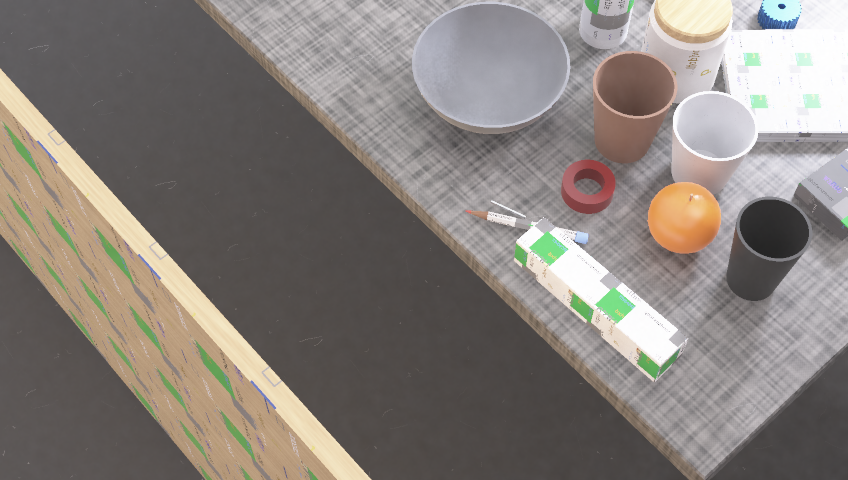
The distance from the camera to the spot at (683,223) is 1.24 m.
Looking through the camera, the spot at (519,322) is about 1.93 m away.
Of the bowl seen at (490,67) and the box seen at (600,299), the camera is farther from the bowl.
Of the two, the spot at (816,89) and the spot at (21,237), the farther is the spot at (21,237).
